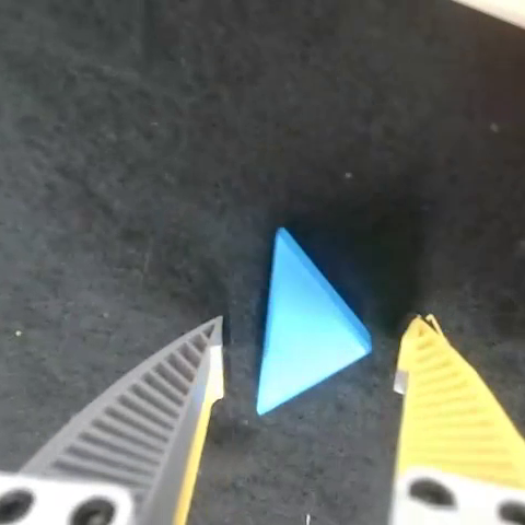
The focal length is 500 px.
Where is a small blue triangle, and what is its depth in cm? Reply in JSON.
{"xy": [302, 323], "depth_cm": 11.2}
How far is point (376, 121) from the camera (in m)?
0.099
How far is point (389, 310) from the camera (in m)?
0.116
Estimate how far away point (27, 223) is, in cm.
10.9
